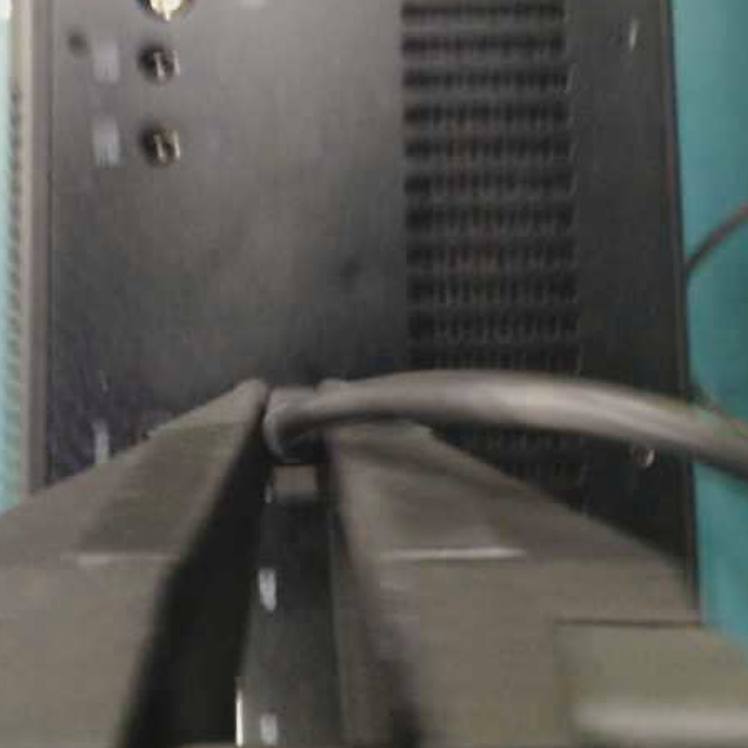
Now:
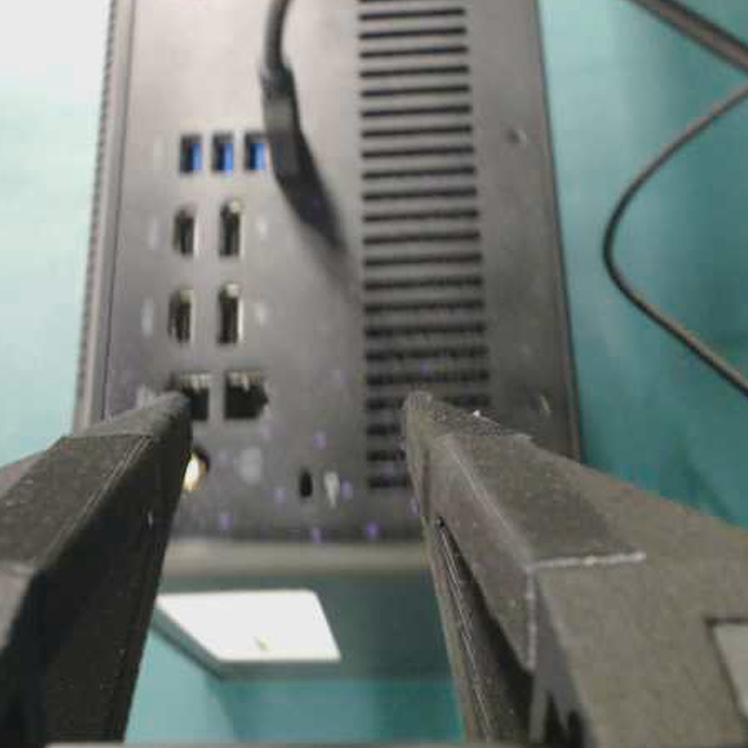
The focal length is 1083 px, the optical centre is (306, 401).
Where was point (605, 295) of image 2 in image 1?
hidden
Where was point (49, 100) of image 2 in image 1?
out of view
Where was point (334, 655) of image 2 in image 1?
out of view
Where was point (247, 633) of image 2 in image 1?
out of view
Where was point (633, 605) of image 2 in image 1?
on the gripper
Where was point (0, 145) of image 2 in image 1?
out of view
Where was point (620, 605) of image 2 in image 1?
on the gripper
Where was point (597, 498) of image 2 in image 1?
on the gripper
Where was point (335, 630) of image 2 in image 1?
out of view
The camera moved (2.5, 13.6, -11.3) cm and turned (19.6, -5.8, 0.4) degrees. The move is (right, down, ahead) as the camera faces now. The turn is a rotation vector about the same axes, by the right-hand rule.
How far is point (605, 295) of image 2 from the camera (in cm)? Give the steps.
Match in image 1: hidden, so can't triangulate
Depth ≈ 48.1 cm
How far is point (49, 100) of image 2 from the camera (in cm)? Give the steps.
Match in image 1: out of view, so can't triangulate
Depth ≈ 55.2 cm
